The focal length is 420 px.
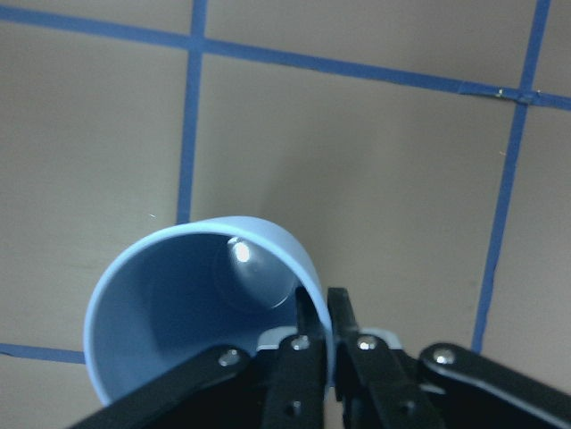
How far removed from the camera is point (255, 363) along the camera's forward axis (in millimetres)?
108

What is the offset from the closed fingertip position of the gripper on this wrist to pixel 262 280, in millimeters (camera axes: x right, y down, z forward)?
(-30, 3, 103)

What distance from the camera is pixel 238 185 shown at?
1.014 feet

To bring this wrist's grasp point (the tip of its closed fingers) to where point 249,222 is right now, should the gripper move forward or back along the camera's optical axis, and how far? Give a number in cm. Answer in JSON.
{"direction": "forward", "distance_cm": 3.6}

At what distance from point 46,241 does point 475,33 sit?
0.350m

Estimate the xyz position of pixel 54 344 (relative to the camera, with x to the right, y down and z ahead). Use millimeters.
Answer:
(-181, 100, 317)

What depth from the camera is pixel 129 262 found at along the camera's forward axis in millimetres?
159

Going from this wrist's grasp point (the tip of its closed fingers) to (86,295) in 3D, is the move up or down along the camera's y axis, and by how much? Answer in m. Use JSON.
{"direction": "down", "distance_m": 0.023}

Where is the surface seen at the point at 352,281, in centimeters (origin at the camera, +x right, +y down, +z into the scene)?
(4.7, 5.3, 32.4)

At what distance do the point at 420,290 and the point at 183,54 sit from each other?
250mm

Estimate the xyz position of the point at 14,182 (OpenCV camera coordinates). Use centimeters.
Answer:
(-20.0, -2.2, 30.0)

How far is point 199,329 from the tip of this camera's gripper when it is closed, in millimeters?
85

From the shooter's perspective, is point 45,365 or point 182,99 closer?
point 182,99

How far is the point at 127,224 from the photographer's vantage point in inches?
12.14

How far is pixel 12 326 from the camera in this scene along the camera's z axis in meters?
0.314

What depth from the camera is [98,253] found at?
310 millimetres

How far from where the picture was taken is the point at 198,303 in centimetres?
23.1

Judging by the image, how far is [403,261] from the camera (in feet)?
1.063

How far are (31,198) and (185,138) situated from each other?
120 mm

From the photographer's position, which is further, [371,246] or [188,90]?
[371,246]

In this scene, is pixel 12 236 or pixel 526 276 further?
pixel 526 276

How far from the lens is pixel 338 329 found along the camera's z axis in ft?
0.431

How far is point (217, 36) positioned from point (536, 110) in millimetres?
243

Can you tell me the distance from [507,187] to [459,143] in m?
0.052

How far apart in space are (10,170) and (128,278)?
19.4 centimetres
